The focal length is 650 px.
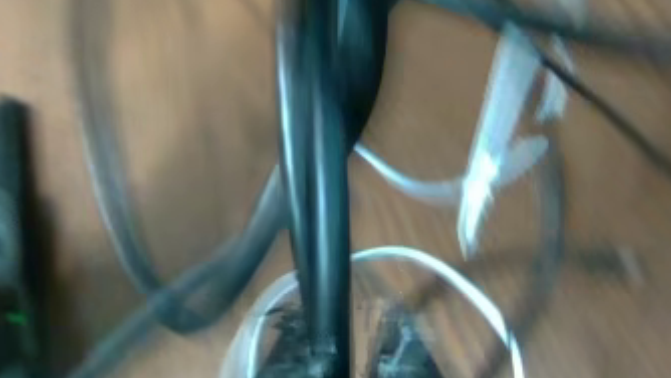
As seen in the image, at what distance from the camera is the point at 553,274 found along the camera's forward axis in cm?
32.7

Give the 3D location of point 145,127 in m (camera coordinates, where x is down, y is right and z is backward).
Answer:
(-0.044, -0.136, -0.466)

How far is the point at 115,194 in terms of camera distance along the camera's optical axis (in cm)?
44.2

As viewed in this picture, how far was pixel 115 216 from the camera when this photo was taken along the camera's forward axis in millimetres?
433

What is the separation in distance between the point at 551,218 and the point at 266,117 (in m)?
0.194

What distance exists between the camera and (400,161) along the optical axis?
386 mm

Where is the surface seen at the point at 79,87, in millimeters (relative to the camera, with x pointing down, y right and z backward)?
(-81, -203, -511)

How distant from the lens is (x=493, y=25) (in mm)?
414

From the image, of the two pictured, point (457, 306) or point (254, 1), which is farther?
point (254, 1)

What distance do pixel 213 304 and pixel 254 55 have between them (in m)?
0.185

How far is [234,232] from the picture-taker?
1.305 ft

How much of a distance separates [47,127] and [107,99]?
0.175ft

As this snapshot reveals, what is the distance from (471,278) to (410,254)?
3.5 centimetres

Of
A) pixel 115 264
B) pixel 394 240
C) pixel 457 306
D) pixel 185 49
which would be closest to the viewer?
pixel 457 306

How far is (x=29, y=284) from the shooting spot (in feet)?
1.315

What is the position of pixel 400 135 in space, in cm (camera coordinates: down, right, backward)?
(-3.3, 4.0, -39.4)

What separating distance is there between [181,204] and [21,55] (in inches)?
10.03

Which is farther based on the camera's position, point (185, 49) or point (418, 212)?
point (185, 49)

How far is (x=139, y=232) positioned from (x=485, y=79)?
23.8cm

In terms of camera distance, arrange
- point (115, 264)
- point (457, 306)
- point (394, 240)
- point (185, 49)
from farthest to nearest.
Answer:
point (185, 49) > point (115, 264) > point (394, 240) > point (457, 306)

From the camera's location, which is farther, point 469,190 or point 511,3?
point 511,3

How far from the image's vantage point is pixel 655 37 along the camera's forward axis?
1.227 ft

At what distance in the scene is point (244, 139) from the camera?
1.413ft
